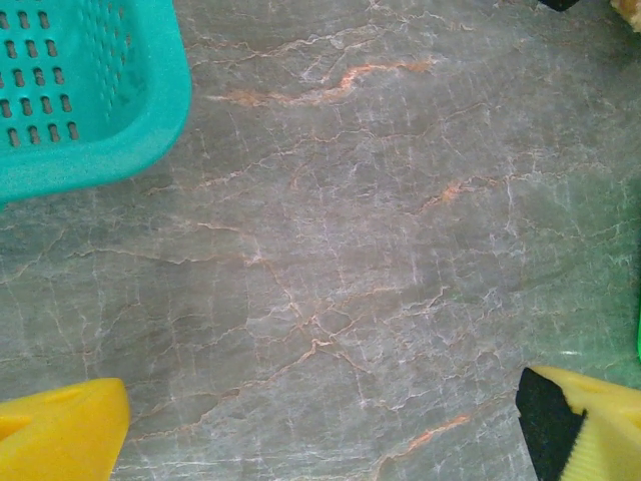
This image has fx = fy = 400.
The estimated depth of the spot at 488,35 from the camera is 32.8 cm.
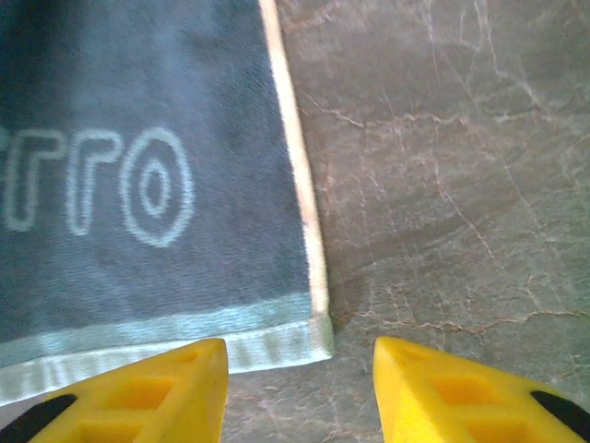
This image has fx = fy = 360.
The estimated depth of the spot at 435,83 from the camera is 12.0 cm.
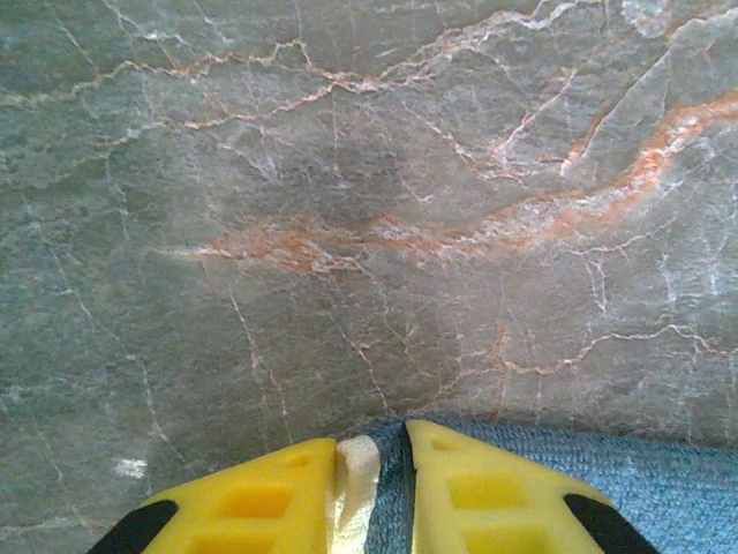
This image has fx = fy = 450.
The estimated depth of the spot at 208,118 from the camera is 8.2 cm.
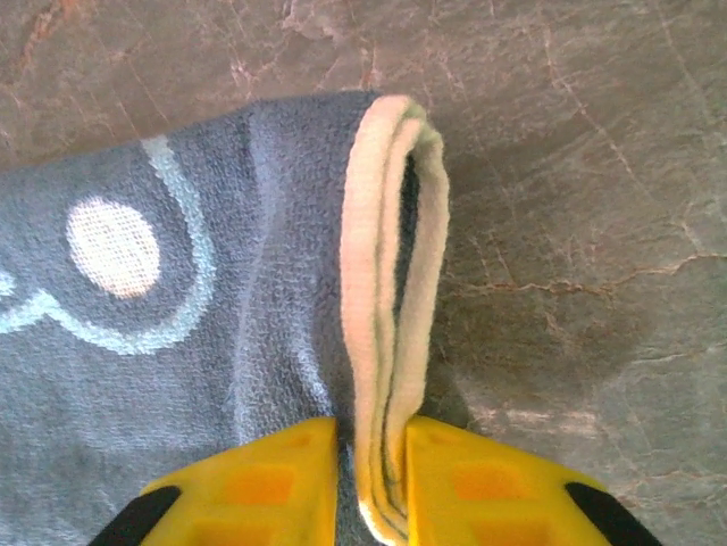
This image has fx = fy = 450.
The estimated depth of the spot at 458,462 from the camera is 7.1 cm.
